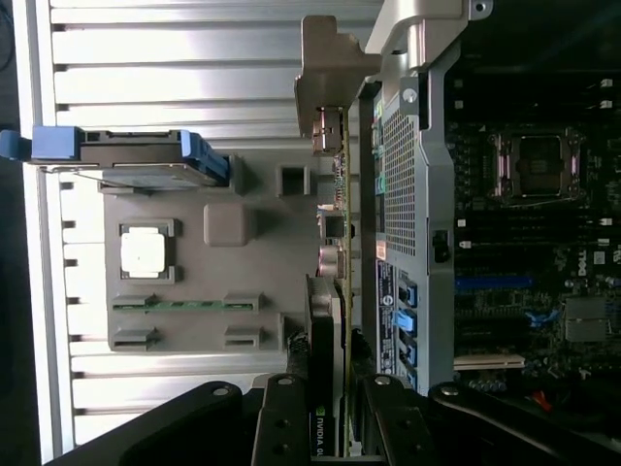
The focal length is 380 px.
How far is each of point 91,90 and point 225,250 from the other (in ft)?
0.706

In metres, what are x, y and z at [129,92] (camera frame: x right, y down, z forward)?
(-0.185, -0.149, 0.390)

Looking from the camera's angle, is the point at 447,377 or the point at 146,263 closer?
the point at 447,377

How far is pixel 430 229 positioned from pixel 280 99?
0.235m

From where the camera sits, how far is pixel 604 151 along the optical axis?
386 mm

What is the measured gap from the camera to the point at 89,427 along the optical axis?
1.326 feet

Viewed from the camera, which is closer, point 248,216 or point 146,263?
point 248,216

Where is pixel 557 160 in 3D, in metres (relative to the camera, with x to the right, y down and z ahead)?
(0.250, -0.077, 0.381)

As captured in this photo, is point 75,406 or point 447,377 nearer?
point 447,377

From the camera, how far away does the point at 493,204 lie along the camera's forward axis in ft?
1.258

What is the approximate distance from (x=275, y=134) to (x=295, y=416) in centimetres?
34.2

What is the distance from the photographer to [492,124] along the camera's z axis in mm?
380

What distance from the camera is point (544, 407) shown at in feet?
1.160

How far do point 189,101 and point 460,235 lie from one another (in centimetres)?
30.6

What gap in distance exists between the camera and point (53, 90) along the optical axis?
387mm

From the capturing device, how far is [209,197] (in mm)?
388

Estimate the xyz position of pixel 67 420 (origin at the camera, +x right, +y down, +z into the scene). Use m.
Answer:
(-0.259, 0.196, 0.403)

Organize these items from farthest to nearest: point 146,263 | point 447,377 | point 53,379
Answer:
point 53,379 → point 146,263 → point 447,377

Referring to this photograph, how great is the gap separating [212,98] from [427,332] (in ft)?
1.011

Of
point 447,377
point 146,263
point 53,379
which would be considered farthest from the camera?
point 53,379

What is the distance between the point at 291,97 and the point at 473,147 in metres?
0.190

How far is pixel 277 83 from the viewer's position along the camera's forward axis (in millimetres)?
392

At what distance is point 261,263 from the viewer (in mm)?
395
